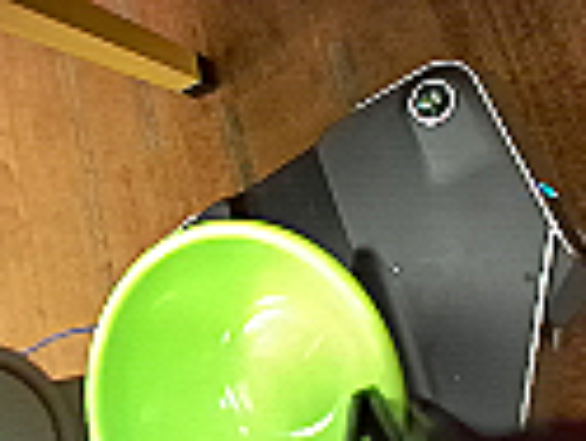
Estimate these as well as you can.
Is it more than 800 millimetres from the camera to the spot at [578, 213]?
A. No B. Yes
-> A. No
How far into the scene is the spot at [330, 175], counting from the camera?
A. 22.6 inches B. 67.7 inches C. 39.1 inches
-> A. 22.6 inches
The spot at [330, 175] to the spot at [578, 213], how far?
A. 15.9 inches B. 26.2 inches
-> A. 15.9 inches
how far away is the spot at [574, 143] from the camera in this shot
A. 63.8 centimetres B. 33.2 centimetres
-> A. 63.8 centimetres
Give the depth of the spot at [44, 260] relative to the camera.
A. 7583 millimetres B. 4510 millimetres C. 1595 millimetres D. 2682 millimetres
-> C. 1595 millimetres
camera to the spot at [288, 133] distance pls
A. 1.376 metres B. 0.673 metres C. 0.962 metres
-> C. 0.962 metres
